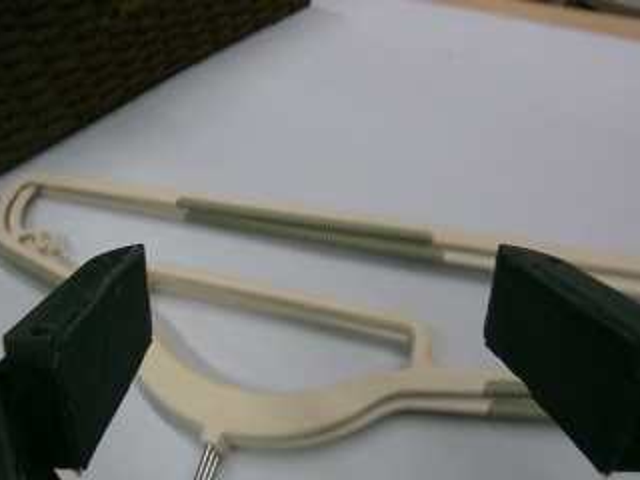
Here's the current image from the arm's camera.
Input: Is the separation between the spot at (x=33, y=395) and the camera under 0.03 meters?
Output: nope
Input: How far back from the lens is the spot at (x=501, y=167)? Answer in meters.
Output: 0.288 meters or so.
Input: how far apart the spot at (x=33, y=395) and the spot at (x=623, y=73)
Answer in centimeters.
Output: roughly 42.8 centimeters
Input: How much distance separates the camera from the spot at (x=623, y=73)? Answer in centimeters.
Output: Roughly 35.4 centimeters.
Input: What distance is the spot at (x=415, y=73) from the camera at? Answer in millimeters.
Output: 371 millimeters from the camera.
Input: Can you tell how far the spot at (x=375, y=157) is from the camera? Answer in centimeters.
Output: It's about 30.0 centimeters away.
